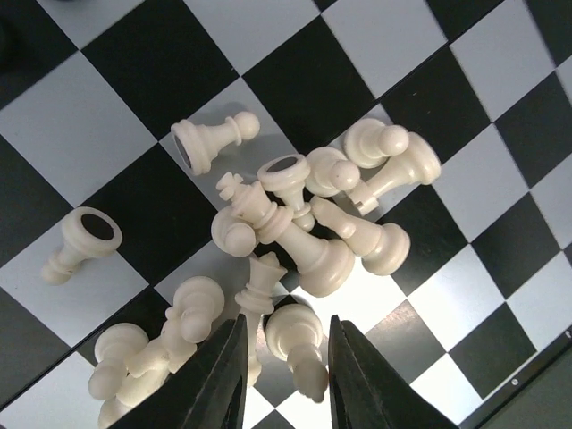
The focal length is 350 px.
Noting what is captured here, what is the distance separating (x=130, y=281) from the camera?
10.9 cm

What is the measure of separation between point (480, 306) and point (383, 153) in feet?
0.261

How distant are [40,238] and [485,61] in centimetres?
15.5

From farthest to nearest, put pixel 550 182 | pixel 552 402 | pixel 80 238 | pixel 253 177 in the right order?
1. pixel 552 402
2. pixel 550 182
3. pixel 253 177
4. pixel 80 238

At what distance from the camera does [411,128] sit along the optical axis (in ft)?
0.390

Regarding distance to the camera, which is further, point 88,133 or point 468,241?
point 468,241

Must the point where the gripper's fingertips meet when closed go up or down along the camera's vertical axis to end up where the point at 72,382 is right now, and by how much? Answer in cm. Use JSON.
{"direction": "down", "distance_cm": 2.0}

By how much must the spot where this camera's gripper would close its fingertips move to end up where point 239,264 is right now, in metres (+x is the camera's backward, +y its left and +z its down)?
(-0.019, 0.016, -0.017)

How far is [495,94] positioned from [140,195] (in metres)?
0.125

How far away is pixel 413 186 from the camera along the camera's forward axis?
0.402 ft

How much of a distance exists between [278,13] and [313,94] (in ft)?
0.083

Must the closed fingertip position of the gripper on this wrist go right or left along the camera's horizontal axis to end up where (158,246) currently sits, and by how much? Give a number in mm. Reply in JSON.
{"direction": "left", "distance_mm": 41}

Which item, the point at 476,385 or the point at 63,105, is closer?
the point at 63,105

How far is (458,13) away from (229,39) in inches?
3.03

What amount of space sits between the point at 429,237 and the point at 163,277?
9.3cm

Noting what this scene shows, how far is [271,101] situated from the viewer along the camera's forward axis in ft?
0.355

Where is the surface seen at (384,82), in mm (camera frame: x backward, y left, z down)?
(-114, -32, -44)

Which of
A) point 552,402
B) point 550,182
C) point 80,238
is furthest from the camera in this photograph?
point 552,402

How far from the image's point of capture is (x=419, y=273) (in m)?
0.129

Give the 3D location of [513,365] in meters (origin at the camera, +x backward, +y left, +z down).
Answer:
(-0.146, -0.095, 0.063)

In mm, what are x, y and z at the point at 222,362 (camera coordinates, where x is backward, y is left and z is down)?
(-67, 12, 28)

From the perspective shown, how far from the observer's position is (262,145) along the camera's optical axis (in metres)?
0.110

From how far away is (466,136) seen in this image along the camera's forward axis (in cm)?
12.4

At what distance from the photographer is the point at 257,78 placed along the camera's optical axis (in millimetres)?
106

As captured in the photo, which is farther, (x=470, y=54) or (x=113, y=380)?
(x=470, y=54)

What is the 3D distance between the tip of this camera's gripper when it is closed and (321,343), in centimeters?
3.5

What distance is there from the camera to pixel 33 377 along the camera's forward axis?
109mm
